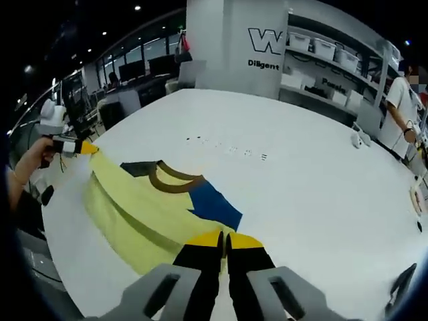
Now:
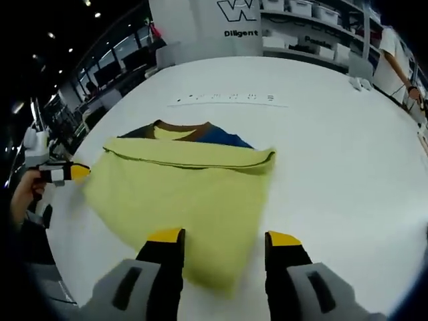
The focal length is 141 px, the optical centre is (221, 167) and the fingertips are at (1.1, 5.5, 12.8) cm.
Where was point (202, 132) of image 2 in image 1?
[194, 185]
